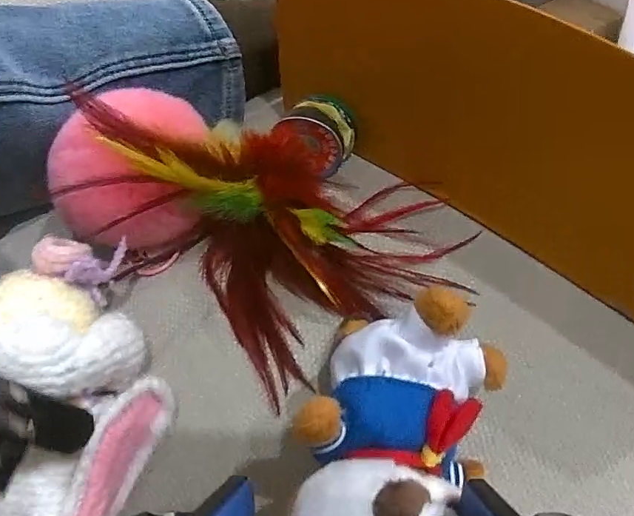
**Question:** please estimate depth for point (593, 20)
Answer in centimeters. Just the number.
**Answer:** 31.5

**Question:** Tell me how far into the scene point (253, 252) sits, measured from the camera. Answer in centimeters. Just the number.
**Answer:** 25.9

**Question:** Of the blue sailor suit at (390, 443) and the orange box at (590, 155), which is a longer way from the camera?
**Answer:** orange box

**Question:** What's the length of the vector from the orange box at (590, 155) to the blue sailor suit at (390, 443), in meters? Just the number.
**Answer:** 0.148

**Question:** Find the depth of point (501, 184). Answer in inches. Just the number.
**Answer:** 10.0

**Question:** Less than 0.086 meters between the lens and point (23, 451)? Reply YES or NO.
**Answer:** NO.

